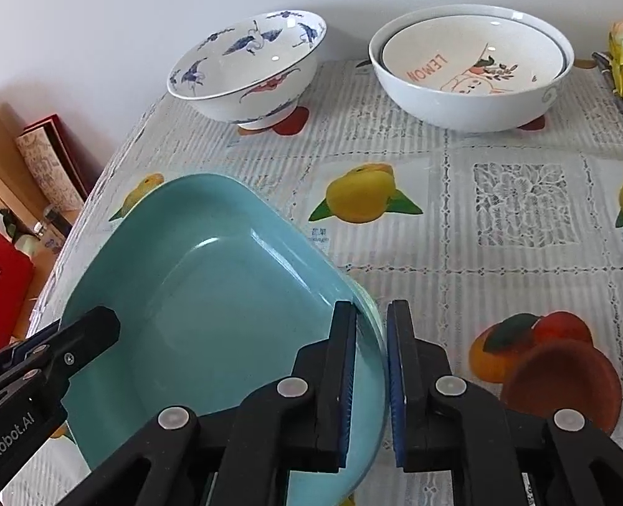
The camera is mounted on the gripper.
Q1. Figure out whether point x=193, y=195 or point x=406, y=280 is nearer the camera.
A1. point x=193, y=195

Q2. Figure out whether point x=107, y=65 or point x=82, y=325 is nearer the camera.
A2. point x=82, y=325

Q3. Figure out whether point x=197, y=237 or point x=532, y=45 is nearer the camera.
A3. point x=197, y=237

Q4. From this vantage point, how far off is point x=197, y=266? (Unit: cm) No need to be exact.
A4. around 16 cm

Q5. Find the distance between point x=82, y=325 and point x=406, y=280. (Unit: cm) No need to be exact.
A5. around 20 cm

